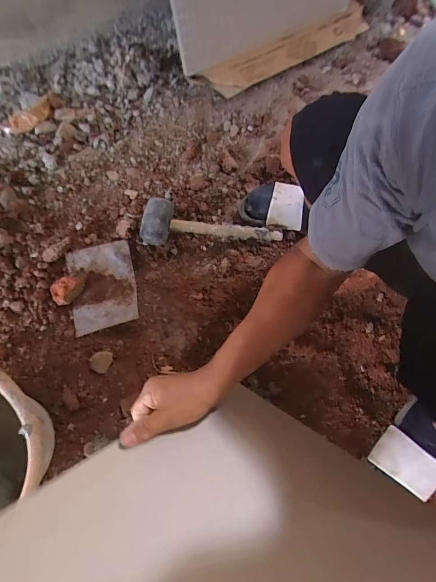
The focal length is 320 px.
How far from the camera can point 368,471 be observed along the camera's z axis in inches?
14.33

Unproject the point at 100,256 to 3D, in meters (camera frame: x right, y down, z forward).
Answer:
(-0.262, -0.078, 0.711)

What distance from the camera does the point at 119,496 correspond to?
0.30 meters

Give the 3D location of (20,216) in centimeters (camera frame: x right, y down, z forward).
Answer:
(-45.2, -17.0, 72.9)

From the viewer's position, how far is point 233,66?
2.824 feet

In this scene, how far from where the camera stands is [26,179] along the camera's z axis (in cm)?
77.6

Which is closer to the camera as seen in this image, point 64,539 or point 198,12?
point 64,539

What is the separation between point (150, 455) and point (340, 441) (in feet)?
1.38

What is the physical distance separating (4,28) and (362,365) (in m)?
1.20

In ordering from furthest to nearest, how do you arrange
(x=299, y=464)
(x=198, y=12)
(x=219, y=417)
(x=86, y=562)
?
(x=198, y=12), (x=219, y=417), (x=299, y=464), (x=86, y=562)

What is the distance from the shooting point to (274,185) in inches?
28.25

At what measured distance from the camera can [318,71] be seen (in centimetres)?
89.1

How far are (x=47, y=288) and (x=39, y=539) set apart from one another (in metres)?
0.52

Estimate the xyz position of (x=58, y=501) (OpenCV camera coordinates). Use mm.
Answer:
(-144, 190, 289)

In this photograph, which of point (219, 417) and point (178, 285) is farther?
point (178, 285)

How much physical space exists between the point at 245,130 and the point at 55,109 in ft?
1.63

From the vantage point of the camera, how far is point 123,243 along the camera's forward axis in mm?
717

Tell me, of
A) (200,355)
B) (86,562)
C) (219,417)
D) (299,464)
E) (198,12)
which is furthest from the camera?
(198,12)

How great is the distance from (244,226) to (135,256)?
0.26 m

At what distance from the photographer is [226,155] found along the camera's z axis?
0.80 metres

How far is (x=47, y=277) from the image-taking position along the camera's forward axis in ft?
2.24

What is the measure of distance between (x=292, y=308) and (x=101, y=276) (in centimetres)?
45.8

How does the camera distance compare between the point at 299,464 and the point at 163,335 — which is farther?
the point at 163,335
